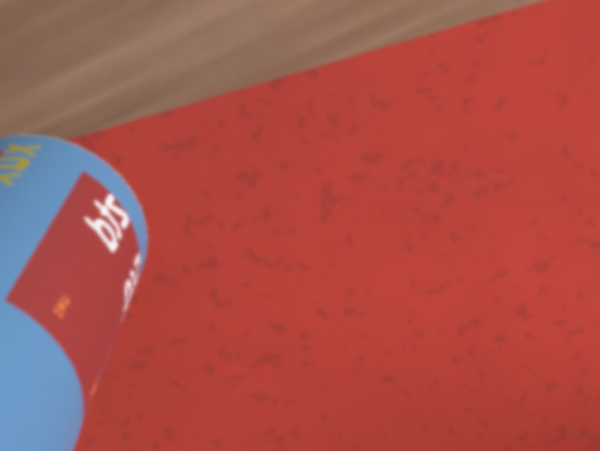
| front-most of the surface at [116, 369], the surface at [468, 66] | the surface at [468, 66] |
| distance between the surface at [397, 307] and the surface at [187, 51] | 0.090 m |
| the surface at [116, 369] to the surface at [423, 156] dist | 0.111 m |
